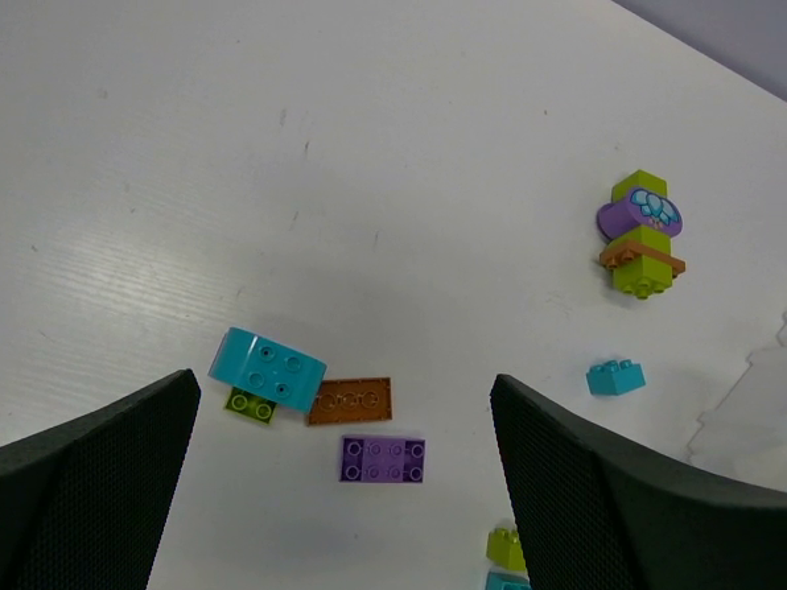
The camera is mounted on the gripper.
A person stands opposite the camera, facing it. Is 'reach right from the purple brick at column 371, row 458' the right advice for getting the small lime brick at column 642, row 178?
no

If the small lime brick at column 642, row 178 were slid right in the camera's view with the gripper held still, would the two get closer?
no

